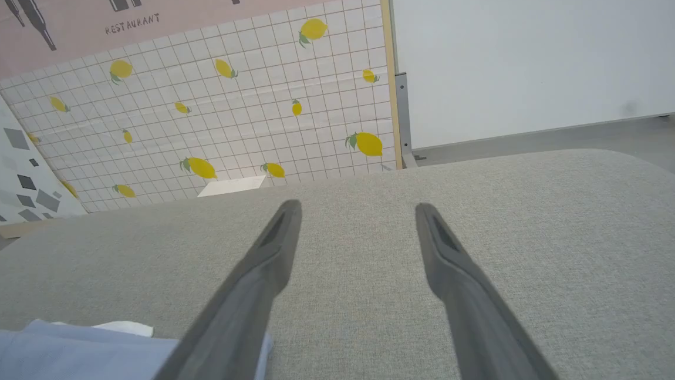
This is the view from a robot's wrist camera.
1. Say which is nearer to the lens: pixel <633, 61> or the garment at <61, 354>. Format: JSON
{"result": "garment at <61, 354>"}
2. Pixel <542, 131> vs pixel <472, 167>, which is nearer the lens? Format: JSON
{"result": "pixel <472, 167>"}
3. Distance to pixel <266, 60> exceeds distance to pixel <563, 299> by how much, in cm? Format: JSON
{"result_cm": 54.8}
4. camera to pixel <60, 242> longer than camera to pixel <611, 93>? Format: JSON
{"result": false}
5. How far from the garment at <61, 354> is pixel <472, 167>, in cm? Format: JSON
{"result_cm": 49.1}
